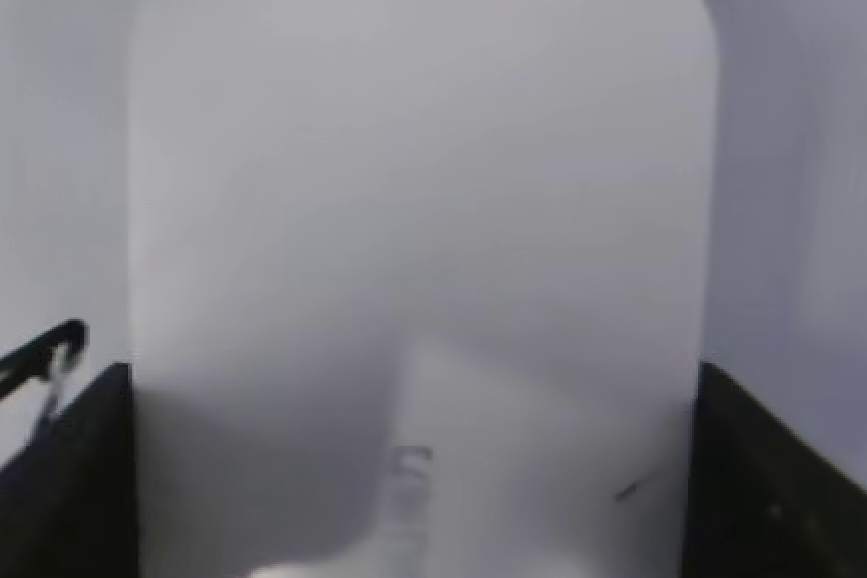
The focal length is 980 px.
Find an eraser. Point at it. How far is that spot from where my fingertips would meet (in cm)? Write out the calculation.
Where the fingertips would meet: at (406, 422), depth ≈ 12.1 cm
Eraser: at (422, 213), depth ≈ 10.4 cm
Forward = object depth − fingertip depth = 10.4 − 12.1 = -1.7 cm
Right of the fingertips ≈ 0.2 cm
Down from the fingertips ≈ -2.6 cm
Total distance = √(forward² + right² + down²) = √((-1.7)² + 0.2² + (-2.6)²) = 3.1 cm
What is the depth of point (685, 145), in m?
0.103
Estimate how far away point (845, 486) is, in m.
0.088
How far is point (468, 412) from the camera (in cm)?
10.7
